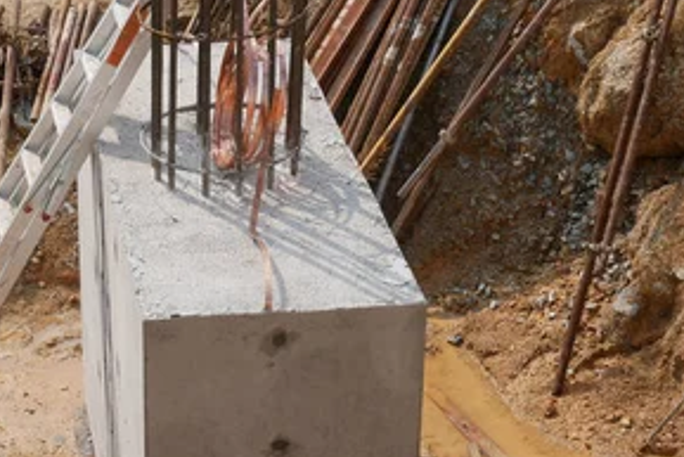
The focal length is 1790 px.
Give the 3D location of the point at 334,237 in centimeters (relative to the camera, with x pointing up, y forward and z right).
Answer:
(-4, 820, -3)

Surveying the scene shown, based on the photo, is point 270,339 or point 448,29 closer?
point 270,339

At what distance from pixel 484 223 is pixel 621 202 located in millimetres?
1240

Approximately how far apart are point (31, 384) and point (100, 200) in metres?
2.54

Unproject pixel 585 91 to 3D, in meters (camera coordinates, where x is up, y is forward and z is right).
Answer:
(0.90, 11.82, 1.59)

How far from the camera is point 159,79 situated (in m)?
8.65

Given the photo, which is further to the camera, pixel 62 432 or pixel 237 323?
pixel 62 432

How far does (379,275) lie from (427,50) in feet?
15.7

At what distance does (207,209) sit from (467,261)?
397 cm

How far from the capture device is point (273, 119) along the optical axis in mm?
8625

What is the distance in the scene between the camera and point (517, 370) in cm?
1124

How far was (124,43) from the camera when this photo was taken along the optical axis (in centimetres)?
898

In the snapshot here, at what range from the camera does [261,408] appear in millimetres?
7755

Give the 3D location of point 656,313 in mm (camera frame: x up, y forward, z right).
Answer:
(-525, 11099, 1932)

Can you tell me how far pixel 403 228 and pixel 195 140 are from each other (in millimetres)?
3504

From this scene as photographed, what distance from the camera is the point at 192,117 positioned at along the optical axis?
9173mm

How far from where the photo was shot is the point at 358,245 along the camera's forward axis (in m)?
8.14

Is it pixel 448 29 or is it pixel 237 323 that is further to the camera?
pixel 448 29

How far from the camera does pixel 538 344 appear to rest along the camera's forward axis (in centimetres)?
1132

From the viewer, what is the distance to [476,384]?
1121cm

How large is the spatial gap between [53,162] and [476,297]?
3763 mm
